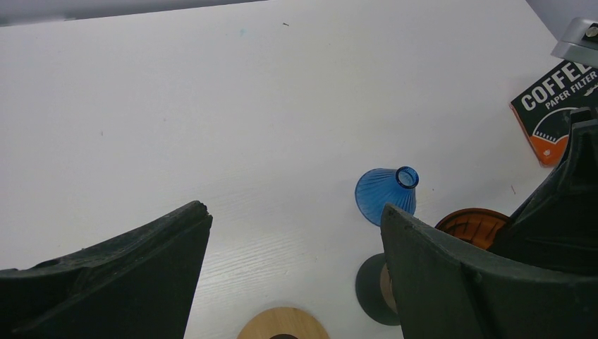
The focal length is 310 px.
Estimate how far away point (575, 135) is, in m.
0.176
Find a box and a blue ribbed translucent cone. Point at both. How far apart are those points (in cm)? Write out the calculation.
Box: at (563, 92), depth ≈ 47.6 cm
Blue ribbed translucent cone: at (385, 186), depth ≈ 41.1 cm
Offset in the image plane ≈ 33.4 cm
Depth offset = 47.6 − 41.1 = 6.5 cm
Straight-line distance = √(offset in the image plane² + depth offset²) = √(33.4² + 6.5²) = 34.0 cm
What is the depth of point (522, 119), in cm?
54.4
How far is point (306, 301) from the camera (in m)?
0.393
